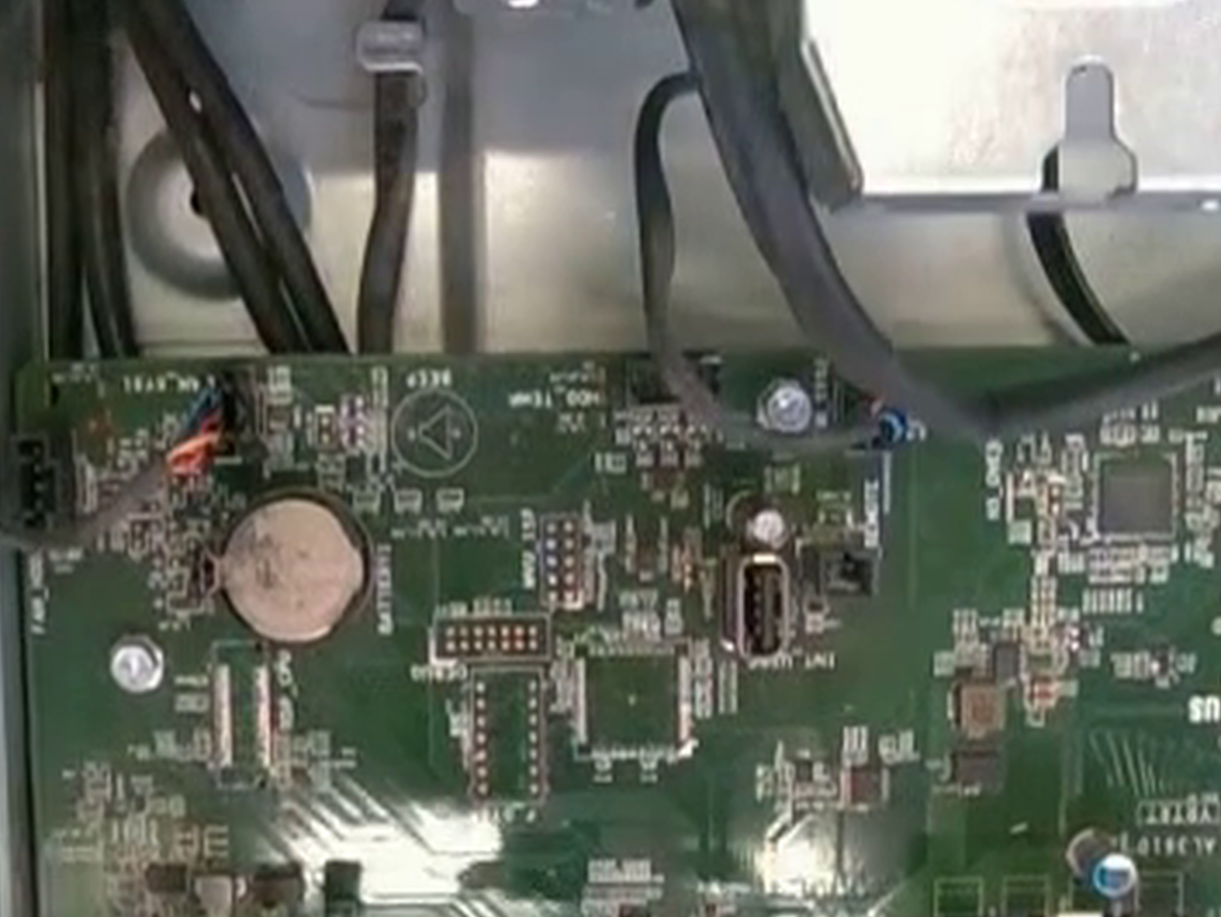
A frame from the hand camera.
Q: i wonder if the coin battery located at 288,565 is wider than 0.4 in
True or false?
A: true
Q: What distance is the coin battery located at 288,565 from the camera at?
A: approximately 7.7 in
